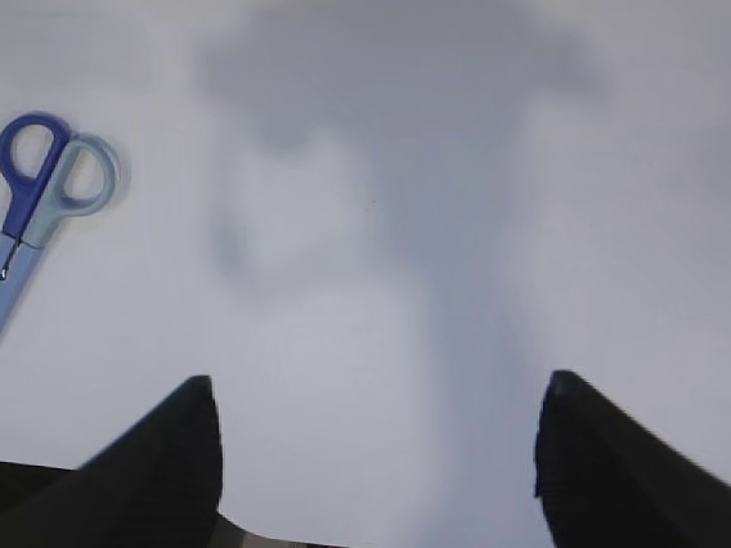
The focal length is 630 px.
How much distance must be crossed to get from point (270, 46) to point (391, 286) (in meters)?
0.12

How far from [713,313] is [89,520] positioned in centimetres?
30.9

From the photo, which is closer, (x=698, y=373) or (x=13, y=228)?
(x=13, y=228)

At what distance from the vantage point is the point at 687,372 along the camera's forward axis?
31.4cm

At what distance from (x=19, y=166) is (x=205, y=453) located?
9.10 inches

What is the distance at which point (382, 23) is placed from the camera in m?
0.28

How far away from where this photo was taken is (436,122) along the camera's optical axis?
0.29 meters

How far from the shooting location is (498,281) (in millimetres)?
302

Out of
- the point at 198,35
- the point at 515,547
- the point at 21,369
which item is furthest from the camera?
the point at 515,547

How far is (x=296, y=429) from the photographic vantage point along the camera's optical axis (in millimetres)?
315

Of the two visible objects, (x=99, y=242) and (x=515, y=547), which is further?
(x=515, y=547)

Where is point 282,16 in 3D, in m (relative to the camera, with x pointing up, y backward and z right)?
(0.113, -0.277, -0.036)

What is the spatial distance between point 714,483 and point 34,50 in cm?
30.0

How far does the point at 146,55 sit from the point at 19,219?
91mm

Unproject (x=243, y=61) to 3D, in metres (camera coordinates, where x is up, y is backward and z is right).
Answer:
(0.094, -0.281, -0.054)

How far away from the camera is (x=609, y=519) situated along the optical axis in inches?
3.52

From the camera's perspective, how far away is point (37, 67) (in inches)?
11.00

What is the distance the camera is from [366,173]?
0.29 m

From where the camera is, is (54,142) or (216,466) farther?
(54,142)

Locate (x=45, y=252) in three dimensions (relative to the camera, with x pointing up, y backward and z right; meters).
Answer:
(0.010, -0.295, -0.146)

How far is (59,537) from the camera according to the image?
0.07 m

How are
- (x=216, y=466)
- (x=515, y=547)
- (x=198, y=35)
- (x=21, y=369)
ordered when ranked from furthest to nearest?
(x=515, y=547) → (x=21, y=369) → (x=198, y=35) → (x=216, y=466)
